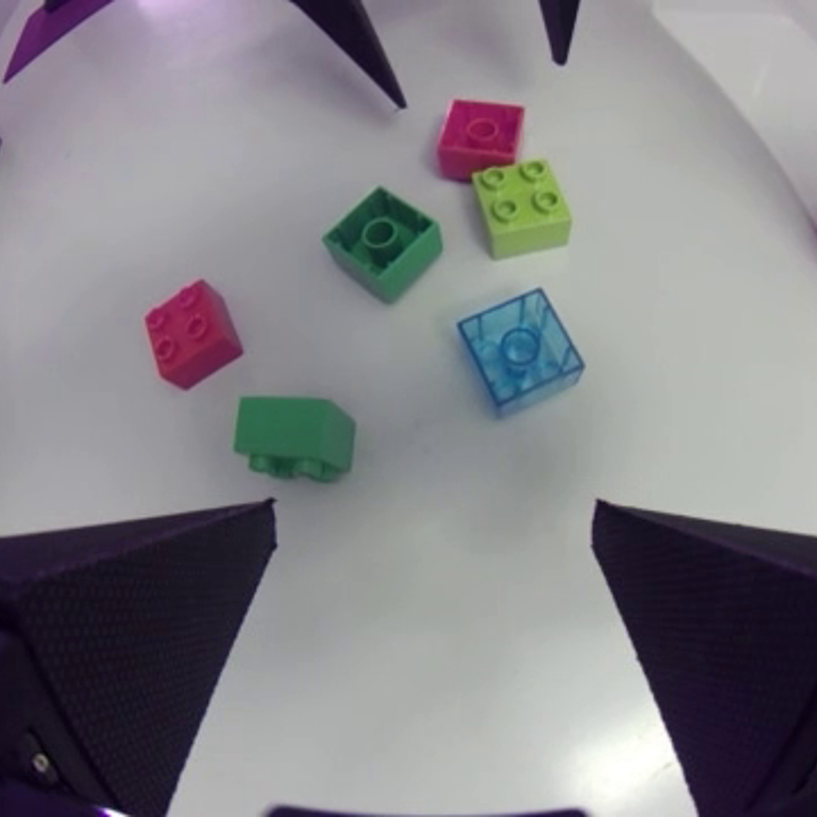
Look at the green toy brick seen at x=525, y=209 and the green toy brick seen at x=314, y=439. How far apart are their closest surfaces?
roughly 8cm
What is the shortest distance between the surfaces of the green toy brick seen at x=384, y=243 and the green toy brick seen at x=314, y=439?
roughly 4cm
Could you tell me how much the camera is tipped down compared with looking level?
roughly 73 degrees
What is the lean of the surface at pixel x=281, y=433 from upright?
roughly 90 degrees
